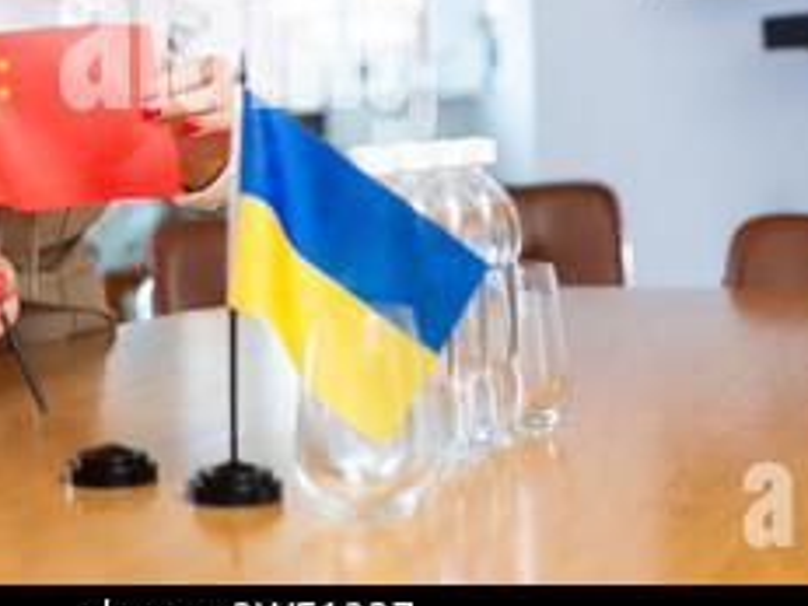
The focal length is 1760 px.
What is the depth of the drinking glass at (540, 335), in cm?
137.2
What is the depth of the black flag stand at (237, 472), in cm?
113.4
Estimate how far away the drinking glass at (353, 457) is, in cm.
106.9
